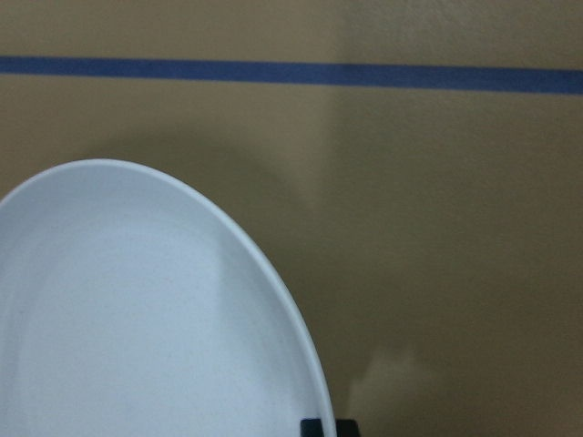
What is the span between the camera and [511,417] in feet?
0.579

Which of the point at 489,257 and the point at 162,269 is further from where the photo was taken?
the point at 162,269

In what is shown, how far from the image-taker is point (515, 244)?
176mm

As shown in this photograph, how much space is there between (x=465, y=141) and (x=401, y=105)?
0.104 feet

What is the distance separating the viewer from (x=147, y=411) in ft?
0.653

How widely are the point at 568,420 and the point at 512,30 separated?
16.3 centimetres

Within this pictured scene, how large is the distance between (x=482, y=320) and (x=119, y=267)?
168 millimetres

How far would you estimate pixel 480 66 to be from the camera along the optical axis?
0.587 ft

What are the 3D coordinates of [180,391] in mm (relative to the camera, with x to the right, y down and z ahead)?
(-52, 80, 194)

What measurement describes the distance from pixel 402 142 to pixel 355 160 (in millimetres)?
22

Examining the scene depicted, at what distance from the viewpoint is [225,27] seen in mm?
204

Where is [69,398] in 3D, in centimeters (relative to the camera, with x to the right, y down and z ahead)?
(-11.4, 9.3, 21.5)

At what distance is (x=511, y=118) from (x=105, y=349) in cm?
21.6

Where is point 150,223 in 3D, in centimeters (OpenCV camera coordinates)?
(-6.7, 0.3, 19.9)

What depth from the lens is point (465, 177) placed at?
7.10 inches

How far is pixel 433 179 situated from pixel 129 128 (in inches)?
5.96

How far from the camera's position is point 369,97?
0.189m

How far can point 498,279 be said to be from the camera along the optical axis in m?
0.178

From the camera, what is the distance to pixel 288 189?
19.8 cm

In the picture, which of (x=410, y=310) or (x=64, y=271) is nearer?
(x=410, y=310)
